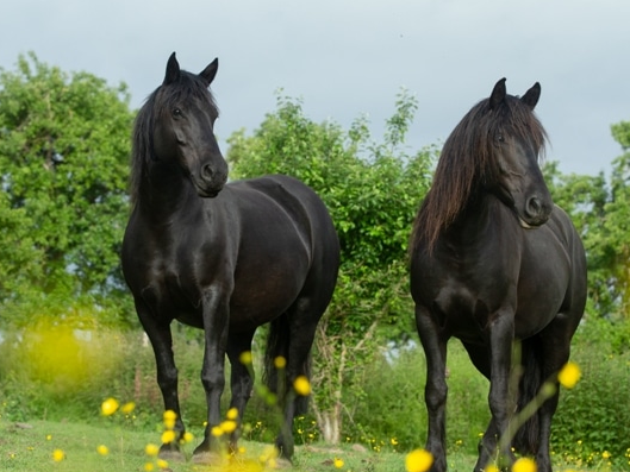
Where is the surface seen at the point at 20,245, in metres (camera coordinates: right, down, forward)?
(-8.03, 0.26, 55.84)

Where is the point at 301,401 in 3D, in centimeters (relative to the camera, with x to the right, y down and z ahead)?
(-12, 153, 1882)

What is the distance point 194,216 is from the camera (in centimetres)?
1501

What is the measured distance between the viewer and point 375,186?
31.3m

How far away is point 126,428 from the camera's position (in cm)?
3346

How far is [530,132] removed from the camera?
13.9 meters

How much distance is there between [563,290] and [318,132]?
60.5ft

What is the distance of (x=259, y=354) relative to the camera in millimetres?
36152

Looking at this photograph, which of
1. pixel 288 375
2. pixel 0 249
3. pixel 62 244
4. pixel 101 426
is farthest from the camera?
pixel 62 244

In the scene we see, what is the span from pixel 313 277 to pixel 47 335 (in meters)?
32.6

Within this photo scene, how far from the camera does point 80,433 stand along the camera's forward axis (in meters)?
26.4

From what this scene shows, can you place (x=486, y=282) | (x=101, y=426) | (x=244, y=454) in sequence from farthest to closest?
1. (x=101, y=426)
2. (x=486, y=282)
3. (x=244, y=454)

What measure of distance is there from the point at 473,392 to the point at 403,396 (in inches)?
57.4

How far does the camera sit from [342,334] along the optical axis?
32955 mm

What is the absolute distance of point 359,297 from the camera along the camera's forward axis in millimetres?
32130

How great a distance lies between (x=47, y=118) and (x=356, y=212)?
4497cm

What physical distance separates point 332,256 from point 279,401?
69.8 inches

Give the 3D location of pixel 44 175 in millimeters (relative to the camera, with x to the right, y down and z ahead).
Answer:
(-9581, -2154, 72416)

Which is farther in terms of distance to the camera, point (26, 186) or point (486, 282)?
point (26, 186)

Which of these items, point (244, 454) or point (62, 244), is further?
point (62, 244)

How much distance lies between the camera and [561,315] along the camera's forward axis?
17213 mm

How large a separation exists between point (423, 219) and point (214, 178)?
191 centimetres

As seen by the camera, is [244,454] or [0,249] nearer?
[244,454]
